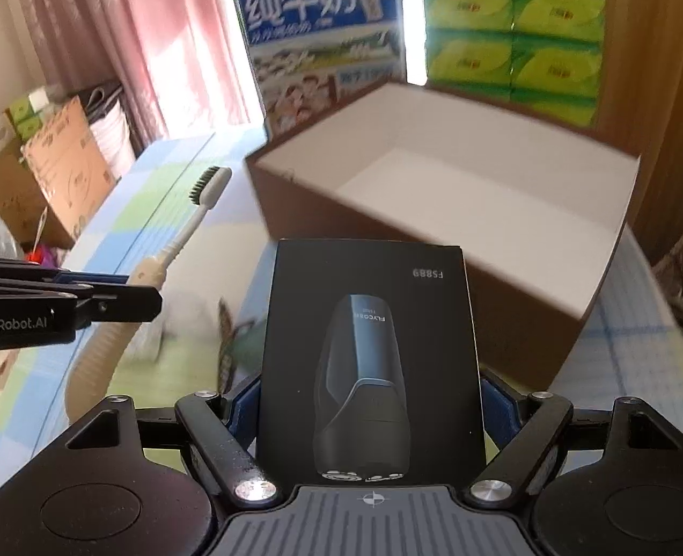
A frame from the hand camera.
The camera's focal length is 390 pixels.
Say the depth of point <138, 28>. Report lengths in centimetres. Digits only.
117.9
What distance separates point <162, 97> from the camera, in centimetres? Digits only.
142.0
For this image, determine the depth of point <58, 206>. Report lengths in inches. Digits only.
39.1
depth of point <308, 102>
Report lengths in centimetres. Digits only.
54.7
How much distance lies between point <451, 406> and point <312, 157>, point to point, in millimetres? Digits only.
399
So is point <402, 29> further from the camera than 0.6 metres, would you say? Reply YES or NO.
NO
